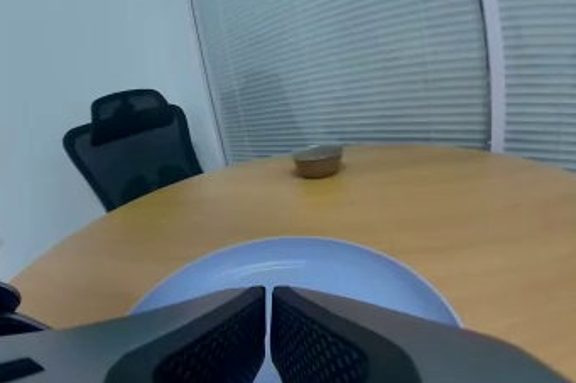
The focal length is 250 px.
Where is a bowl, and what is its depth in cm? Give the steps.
Position in the image: (318, 162)
Edges: (294, 161), (340, 161)
Size in the image = 340 - 294 = 46 px
Actual size: about 9.2 cm
Distance from the camera = focal length * actual size / size in the image = 250 * 9.2 / 46 = 50.0 cm
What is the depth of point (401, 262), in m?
0.242
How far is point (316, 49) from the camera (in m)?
0.764
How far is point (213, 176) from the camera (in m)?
0.656
